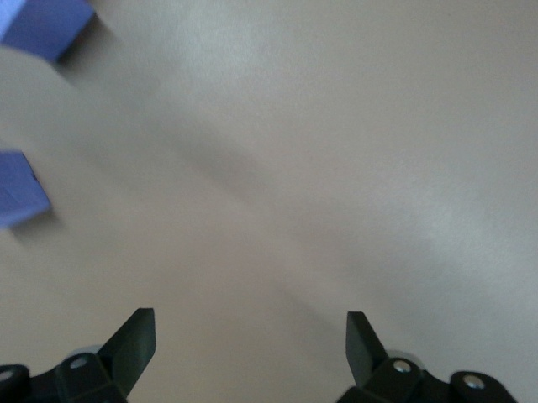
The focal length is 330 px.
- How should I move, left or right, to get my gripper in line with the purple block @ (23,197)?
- Left
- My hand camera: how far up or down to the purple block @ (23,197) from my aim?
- 0.057 metres up
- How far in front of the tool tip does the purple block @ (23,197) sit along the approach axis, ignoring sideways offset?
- 0.142 metres
